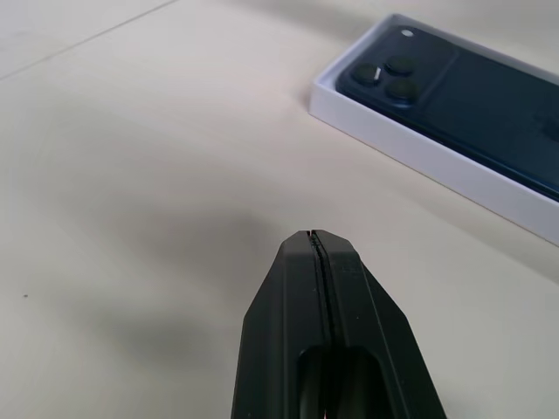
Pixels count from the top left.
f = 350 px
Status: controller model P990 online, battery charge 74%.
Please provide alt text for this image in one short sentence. Black gripper jaws point across a pale surface towards a dark blue phone-like object in a white box.
So how far away from us is the shallow white box near (419, 161) in this picture? 16 cm
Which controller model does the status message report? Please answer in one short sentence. The status message reports controller model P990.
What depth would a depth sensor at the camera report for the surface at (253, 336)? 6 cm
the surface at (301, 313) or the surface at (341, 103) nearer to camera the surface at (301, 313)
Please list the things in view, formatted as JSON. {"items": ["dark blue phone-like object", "shallow white box", "black gripper jaws", "pale surface"]}
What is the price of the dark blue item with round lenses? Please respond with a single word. Unknown
